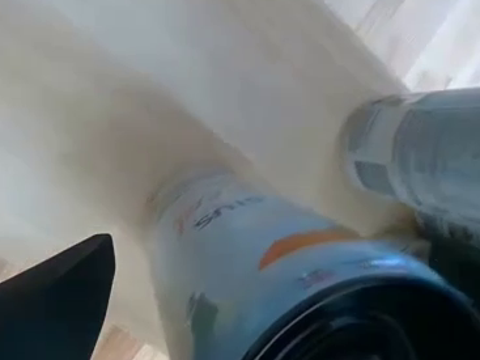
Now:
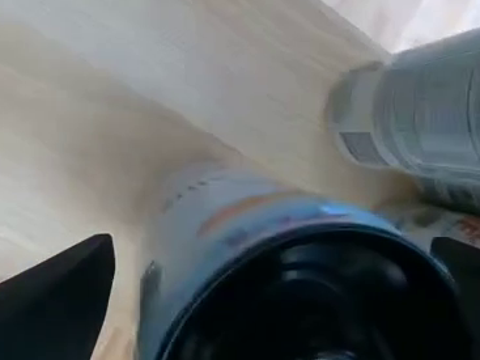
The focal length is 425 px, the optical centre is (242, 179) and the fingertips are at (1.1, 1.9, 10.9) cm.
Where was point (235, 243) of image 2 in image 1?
[306, 286]
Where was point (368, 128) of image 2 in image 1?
[384, 162]
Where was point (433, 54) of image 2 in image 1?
[461, 101]
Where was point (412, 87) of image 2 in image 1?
[437, 130]
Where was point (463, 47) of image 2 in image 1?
out of view
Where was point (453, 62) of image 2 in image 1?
out of view
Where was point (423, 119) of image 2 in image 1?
[445, 164]
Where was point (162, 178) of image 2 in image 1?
[172, 181]
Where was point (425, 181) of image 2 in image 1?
[427, 216]
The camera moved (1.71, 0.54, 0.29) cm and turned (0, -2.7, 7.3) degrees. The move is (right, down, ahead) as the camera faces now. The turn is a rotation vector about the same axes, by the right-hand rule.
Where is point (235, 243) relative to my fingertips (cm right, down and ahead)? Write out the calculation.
In image 1: (306, 286)
Lens distortion: small
Without the rotation = (306, 286) rotated by (0, 2.7, -7.3) degrees = (340, 277)
Shift in x = 340 − 235 = 105 px
Pixels from centre = 340 − 242 = 98 px
Depth = (focal length × move right − pixels from centre × move ahead) ÷ shift = (425 × 1.71 − 98 × 0.29) ÷ 105 = (726.75 − 28.42) ÷ 105 = 698.33 ÷ 105 = 6.7 cm
Right of the camera = (x − centre x) × depth ÷ focal length = (235 − 242) × 6.7 ÷ 425 = -0.1 cm
Down from the camera = (y − centre y) × depth ÷ focal length = (243 − 179) × 6.7 ÷ 425 = 1.0 cm
From the fingertips = (right, down, depth) − fingertips = (-0.1, 1.0, 6.7) − (1.1, 1.9, 10.9) = (-1.2, -0.9, -4.2) cm
Would the fingertips close on that exact spot? no
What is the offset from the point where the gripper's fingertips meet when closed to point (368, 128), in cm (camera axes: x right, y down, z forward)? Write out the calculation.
In image 1: (384, 162)
Lens distortion: small
Without the rotation = (384, 162) rotated by (0, 2.7, -7.3) degrees = (403, 142)
Shift in x = 403 − 368 = 35 px
Pixels from centre = 403 − 242 = 161 px
Depth = (focal length × move right − pixels from centre × move ahead) ÷ shift = (425 × 1.71 − 161 × 0.29) ÷ 35 = (726.75 − 46.69) ÷ 35 = 680.06 ÷ 35 = 19.4 cm
Right of the camera = (x − centre x) × depth ÷ focal length = (368 − 242) × 19.4 ÷ 425 = 5.8 cm
Down from the camera = (y − centre y) × depth ÷ focal length = (128 − 179) × 19.4 ÷ 425 = -2.3 cm
From the fingertips = (right, down, depth) − fingertips = (5.8, -2.3, 19.4) − (1.1, 1.9, 10.9) = (4.7, -4.2, 8.5) cm
Would the fingertips close on that exact spot? no
